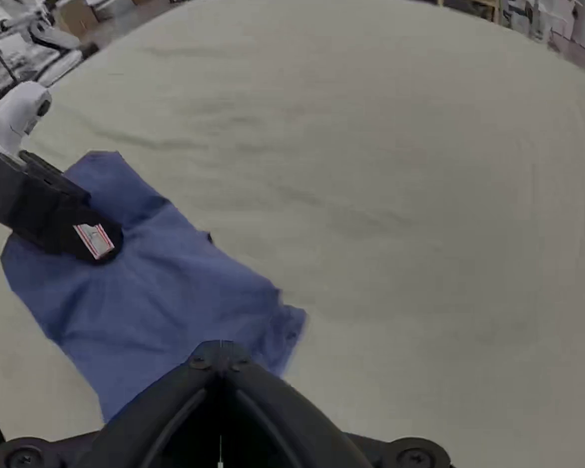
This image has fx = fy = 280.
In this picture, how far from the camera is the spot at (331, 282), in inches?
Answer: 9.6
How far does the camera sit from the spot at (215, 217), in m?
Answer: 0.286
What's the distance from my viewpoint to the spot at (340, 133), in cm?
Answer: 34.6
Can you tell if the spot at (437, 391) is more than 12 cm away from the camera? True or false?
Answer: true
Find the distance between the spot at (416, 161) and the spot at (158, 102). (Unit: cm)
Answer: 43.1
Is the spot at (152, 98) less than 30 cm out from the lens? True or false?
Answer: false
